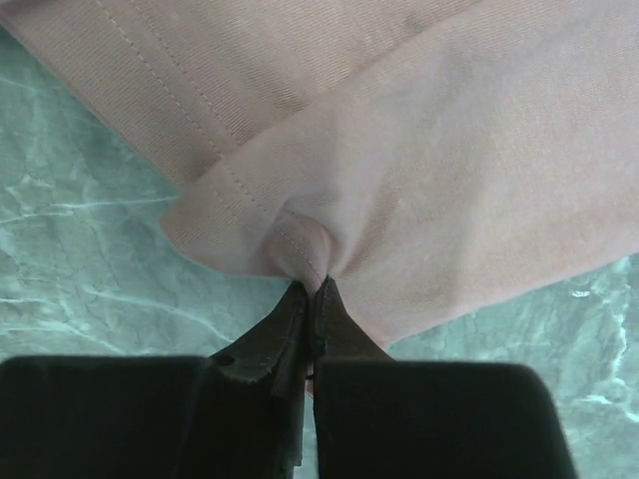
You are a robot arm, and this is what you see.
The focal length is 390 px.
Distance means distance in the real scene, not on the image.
- Between the spot at pixel (525, 218) and the spot at pixel (355, 351), how far is it? Reply in plain English.
- I'd say 9.8 cm.
- Can you tell how far the spot at pixel (411, 303) is from the camera? Reply in plain English.
- Looks like 16.0 cm.
- distance from camera to the spot at pixel (76, 83)? Reply in plain English.
- I'd estimate 10.1 cm.
- Looking at this photo, what's the depth of the spot at pixel (525, 218)? Reply in plain English.
- Maybe 14.4 cm.
- Work out how far the spot at pixel (524, 163) is from the camera's viewpoint. Reply in plain English.
- It's roughly 13.2 cm from the lens.
- The spot at pixel (476, 33) to the spot at pixel (411, 303), how far? Reply in plain English.
- It's about 9.9 cm.
